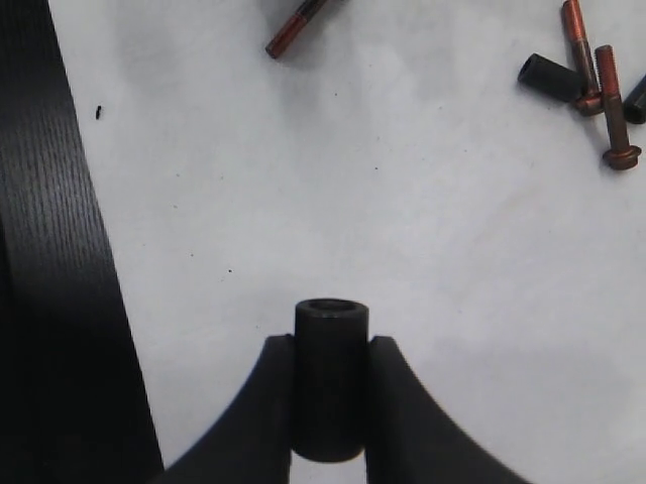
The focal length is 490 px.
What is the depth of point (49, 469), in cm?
27.5
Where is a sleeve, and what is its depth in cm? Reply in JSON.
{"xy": [331, 389], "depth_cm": 10.4}
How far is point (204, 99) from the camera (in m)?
0.299
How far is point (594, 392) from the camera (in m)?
0.300
